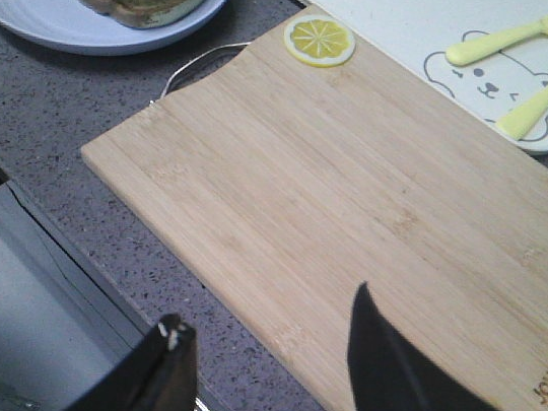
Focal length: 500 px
Query: On which side, left or right, of the fingers is the lemon? Reply in plain English.
Result: Aligning the TCP with the lemon requires a shift to the right.
Query: The gripper needs to line up with the bread @ (x=133, y=8); what side-to-side move does that take? Reply in plain English.
Result: The horizontal offset in the image from the tool tip to the bread @ (x=133, y=8) is 10.7 cm left.
Query: find the forward offset of the bread @ (x=133, y=8) from the fingertips along the gripper's axis
Reply in plain English.
Result: Along where the gripper points, the separation between its tips and the bread @ (x=133, y=8) is 33.8 cm.
Query: how far ahead along the gripper direction is the lemon
Reply in plain English.
Result: The lemon lies ahead of the gripper tips, along the gripper axis, by 33.2 cm.
